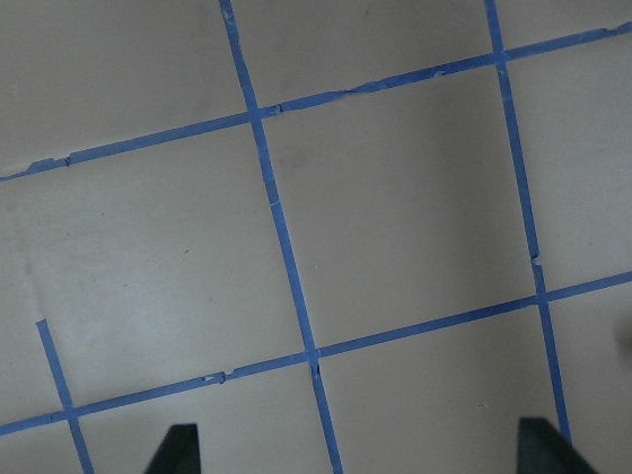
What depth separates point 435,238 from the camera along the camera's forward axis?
20.30 inches

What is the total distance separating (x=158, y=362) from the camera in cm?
51.7

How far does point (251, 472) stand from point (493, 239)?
34.0 cm

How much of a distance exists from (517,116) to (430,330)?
22.4cm

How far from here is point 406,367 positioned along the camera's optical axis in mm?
530

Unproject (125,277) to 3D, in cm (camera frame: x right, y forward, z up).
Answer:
(-18.3, 50.6, -3.9)

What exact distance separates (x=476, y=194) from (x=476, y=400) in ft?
0.690

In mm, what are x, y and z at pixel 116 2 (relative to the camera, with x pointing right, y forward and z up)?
(-180, 476, 212)

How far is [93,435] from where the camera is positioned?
52.3cm

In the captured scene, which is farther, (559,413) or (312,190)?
(559,413)

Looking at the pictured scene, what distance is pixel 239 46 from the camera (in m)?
0.486

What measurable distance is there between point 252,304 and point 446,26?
321mm

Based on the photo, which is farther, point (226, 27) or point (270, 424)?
point (270, 424)

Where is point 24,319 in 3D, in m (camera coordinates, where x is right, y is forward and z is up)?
(-0.282, 0.506, -0.080)

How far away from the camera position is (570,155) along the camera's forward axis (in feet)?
1.676

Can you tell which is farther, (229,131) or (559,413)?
(559,413)

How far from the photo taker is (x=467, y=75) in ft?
1.633

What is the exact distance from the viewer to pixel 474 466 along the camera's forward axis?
54.6 centimetres

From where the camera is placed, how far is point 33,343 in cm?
51.0

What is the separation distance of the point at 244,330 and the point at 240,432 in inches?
4.23

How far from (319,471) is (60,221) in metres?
0.358
